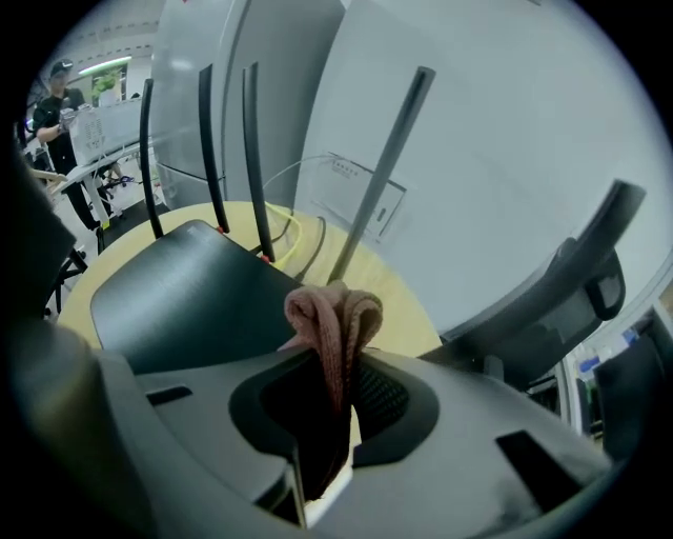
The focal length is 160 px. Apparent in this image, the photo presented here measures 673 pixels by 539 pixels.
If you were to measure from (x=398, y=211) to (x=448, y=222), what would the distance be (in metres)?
0.16

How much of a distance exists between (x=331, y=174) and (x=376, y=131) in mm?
205

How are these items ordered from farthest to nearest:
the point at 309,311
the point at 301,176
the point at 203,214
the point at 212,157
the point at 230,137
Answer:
the point at 301,176, the point at 230,137, the point at 203,214, the point at 212,157, the point at 309,311

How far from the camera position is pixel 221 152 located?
1.079ft

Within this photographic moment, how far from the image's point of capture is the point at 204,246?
0.15m

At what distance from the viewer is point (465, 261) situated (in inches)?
17.05

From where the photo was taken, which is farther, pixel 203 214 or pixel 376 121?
pixel 376 121

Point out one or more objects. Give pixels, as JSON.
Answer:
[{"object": "black router", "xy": [179, 304]}]

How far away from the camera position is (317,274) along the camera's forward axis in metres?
0.23

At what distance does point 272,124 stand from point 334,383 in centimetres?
73.5

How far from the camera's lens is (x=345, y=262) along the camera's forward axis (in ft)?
0.47

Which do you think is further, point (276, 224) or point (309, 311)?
point (276, 224)

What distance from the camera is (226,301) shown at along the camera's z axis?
128 millimetres

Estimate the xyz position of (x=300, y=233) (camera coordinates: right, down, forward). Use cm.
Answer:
(-6.4, -5.4, 24.9)

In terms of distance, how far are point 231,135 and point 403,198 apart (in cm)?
54.3

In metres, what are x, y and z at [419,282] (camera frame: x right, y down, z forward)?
(0.306, 0.063, 0.570)

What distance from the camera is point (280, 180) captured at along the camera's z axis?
27.58 inches

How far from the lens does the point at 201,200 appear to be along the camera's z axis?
16.40 inches
